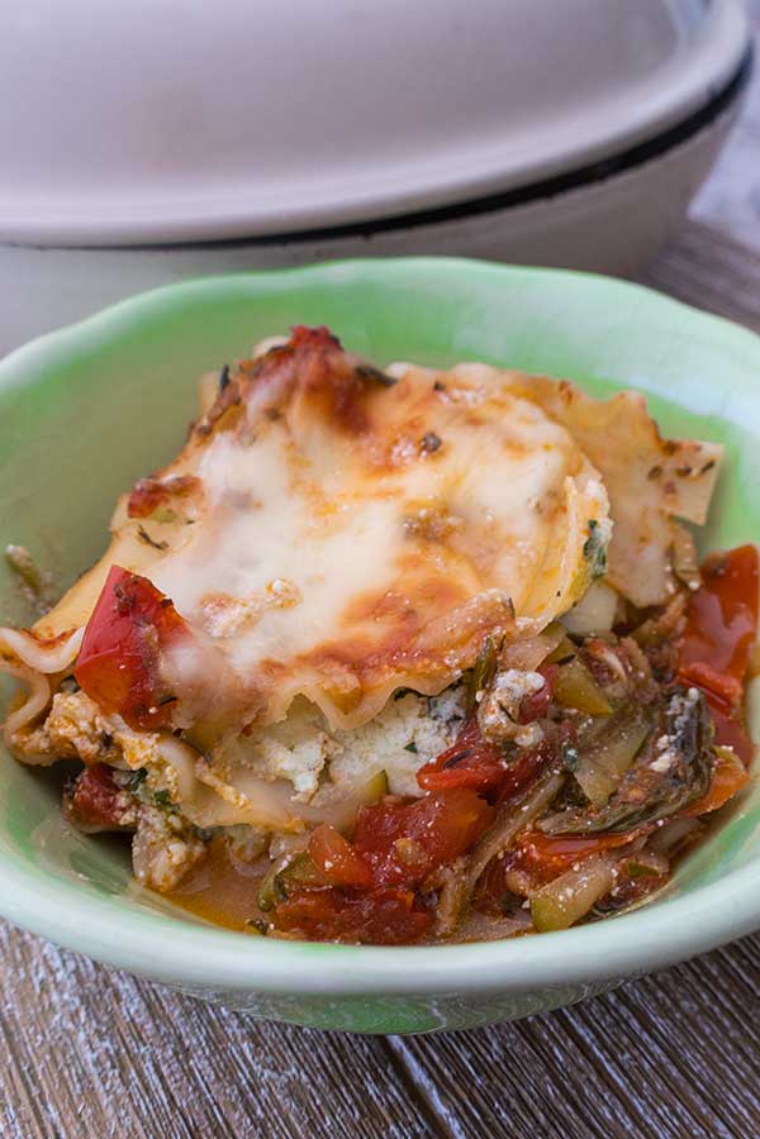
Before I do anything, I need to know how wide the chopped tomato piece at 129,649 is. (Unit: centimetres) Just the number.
1.7
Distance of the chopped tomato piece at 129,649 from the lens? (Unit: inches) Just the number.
10.4
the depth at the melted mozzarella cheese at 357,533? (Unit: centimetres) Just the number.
29.2
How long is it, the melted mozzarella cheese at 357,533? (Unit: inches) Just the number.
3.9
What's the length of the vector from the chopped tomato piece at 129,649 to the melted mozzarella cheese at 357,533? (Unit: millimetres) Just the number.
49
